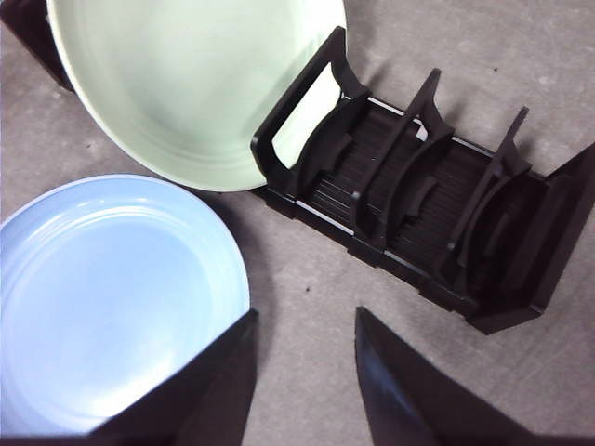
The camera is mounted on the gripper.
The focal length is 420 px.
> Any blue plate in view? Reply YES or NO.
YES
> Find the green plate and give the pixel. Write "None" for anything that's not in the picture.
x=187, y=84
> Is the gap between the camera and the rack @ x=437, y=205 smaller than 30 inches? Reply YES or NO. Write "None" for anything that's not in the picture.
YES
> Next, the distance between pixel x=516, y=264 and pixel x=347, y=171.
roughly 5.2 inches
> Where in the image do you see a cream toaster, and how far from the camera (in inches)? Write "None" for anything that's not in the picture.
None
